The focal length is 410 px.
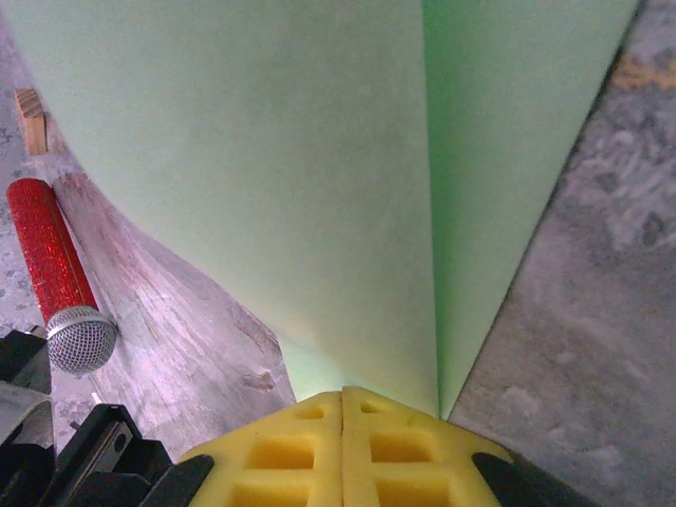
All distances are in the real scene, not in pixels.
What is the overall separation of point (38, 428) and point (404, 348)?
3.39 inches

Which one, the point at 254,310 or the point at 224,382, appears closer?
the point at 254,310

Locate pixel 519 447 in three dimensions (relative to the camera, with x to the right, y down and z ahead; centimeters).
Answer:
(2.8, 3.0, 6.4)

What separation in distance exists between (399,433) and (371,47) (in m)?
0.063

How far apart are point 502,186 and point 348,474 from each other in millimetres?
46

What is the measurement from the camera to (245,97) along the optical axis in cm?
8.1

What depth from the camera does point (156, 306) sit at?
21.5cm

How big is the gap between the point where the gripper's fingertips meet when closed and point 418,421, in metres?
0.024

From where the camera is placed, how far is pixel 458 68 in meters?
0.053

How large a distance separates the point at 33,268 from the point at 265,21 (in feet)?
1.250

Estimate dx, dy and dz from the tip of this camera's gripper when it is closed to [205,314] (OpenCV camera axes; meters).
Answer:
(-0.053, -0.012, 0.066)

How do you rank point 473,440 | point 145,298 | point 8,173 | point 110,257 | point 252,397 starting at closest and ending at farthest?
point 473,440 → point 252,397 → point 145,298 → point 110,257 → point 8,173

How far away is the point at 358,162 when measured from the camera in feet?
0.225

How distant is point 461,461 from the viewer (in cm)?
6.2

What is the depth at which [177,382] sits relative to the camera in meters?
0.223

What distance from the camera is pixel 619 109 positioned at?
43 mm

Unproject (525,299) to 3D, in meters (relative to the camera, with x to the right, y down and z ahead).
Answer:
(0.026, 0.006, 0.057)

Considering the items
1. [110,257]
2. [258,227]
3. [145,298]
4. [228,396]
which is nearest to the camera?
[258,227]

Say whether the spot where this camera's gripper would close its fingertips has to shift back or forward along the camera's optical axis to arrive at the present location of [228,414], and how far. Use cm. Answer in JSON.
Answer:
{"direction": "forward", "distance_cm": 7.6}

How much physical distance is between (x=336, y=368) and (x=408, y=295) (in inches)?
1.31

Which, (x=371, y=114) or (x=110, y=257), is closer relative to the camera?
(x=371, y=114)

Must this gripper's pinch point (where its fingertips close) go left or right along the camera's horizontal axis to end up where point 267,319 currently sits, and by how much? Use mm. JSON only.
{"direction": "left", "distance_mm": 20}

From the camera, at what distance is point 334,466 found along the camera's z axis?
2.40 inches

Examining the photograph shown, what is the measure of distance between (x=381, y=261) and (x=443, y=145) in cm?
2.3

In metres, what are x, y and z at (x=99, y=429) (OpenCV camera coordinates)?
(-0.086, 0.063, 0.146)

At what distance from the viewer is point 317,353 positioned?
10.0 cm

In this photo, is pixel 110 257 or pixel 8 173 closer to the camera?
pixel 110 257
